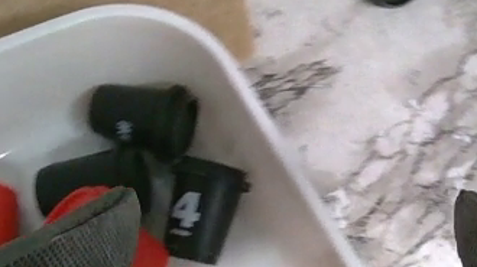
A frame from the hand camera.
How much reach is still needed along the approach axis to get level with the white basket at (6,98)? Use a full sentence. The approach depth from the fingertips to the white basket is about 80 mm.
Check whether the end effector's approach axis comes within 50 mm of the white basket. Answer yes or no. no
